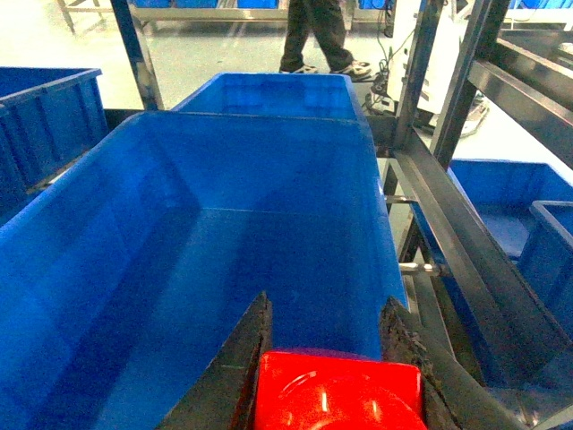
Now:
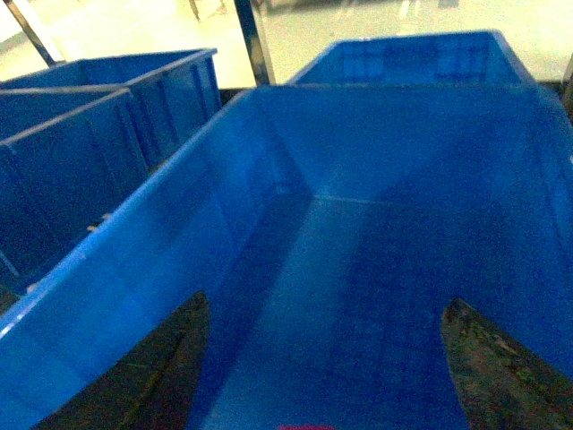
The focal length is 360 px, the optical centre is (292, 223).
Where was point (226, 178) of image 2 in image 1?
[119, 191]
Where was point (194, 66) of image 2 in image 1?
[77, 86]
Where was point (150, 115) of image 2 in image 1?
[29, 132]
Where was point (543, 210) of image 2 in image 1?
[360, 207]
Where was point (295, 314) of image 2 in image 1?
[187, 305]
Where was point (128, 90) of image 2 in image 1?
[2, 105]
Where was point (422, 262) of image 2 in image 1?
[289, 255]
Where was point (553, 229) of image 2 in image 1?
[364, 219]
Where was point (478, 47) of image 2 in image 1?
[334, 87]
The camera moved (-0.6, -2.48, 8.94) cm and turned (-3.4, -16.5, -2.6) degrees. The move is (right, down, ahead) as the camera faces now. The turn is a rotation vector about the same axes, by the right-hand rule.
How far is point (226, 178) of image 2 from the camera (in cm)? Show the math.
Match in image 1: (119, 191)
Lens distortion: small
Corrected for the turn = (119, 191) rotated by (3.4, 16.5, 2.6) degrees = (235, 168)
Shift in y = 168 − 178 = -10 px
Pixels from centre = 168 − 223 = -55 px
Depth = (focal length × move down − pixels from centre × move ahead) / shift = (360 × (-2.48) − (-55) × 8.94) / (-10) = (-892.8 − (-491.7)) / (-10) = -401.1 / (-10) = 40.1 cm
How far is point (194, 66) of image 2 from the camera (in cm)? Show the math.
Match in image 1: (77, 86)
Lens distortion: small
Corrected for the turn = (77, 86) rotated by (3.4, 16.5, 2.6) degrees = (203, 72)
Shift in x = 203 − 194 = 9 px, too small to triangulate
Depth by eye ≈ 83.3 cm
